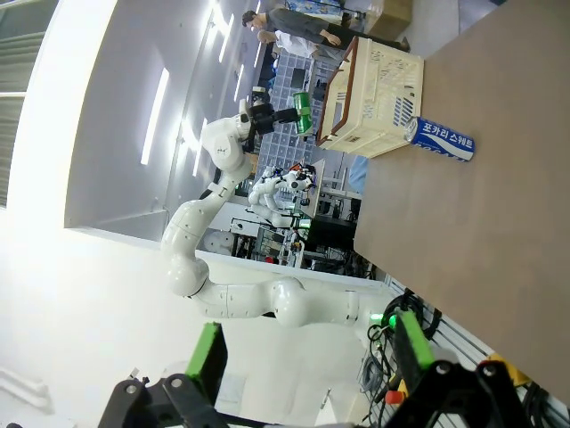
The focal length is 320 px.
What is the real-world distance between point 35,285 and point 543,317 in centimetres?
263.7

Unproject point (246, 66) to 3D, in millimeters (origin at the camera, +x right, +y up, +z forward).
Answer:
(-842, 3056, 5845)

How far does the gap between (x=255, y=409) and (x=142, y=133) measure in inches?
102.25

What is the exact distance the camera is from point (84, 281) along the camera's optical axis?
1821 millimetres

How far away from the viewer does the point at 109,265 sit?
1.821 meters

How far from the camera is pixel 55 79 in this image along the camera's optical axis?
64.44 inches

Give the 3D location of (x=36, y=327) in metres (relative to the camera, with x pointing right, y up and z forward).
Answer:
(-1.919, -0.808, 1.832)

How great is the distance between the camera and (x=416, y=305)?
2.706 feet

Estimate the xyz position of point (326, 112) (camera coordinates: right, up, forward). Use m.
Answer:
(0.129, 0.375, 1.068)

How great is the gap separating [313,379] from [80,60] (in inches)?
105.67

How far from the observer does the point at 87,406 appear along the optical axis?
6.419 ft

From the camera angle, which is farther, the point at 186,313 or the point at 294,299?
the point at 186,313

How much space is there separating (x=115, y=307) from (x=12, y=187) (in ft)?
3.841

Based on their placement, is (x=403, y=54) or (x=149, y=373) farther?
(x=149, y=373)

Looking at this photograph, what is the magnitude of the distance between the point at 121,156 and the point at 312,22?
6.812ft

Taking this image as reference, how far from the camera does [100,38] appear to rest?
5.402 feet

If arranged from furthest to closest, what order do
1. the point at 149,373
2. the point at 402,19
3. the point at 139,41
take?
1. the point at 402,19
2. the point at 139,41
3. the point at 149,373

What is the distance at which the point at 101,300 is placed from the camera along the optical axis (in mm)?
1844

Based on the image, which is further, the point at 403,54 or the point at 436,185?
the point at 403,54

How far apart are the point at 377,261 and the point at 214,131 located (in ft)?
2.051

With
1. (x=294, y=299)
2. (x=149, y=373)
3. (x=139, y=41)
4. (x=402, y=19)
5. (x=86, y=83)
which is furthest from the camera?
(x=402, y=19)

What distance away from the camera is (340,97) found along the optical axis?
1.050 m

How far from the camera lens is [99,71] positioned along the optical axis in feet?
5.893
